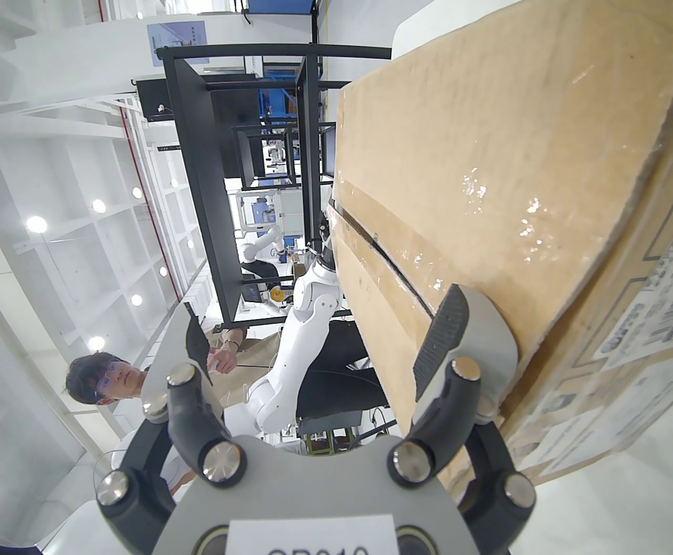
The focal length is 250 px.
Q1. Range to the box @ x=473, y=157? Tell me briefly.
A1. I'd estimate 9 centimeters.

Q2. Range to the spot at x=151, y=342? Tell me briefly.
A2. I'd estimate 452 centimeters.

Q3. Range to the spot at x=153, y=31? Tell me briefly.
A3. I'd estimate 275 centimeters.

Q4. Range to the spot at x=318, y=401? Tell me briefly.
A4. I'd estimate 90 centimeters.

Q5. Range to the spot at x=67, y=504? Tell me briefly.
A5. I'd estimate 273 centimeters.

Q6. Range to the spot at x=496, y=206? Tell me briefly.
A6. I'd estimate 9 centimeters.

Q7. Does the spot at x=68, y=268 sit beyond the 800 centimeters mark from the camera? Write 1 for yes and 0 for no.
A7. 0

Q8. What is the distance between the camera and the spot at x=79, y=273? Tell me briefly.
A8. 369 centimeters from the camera.

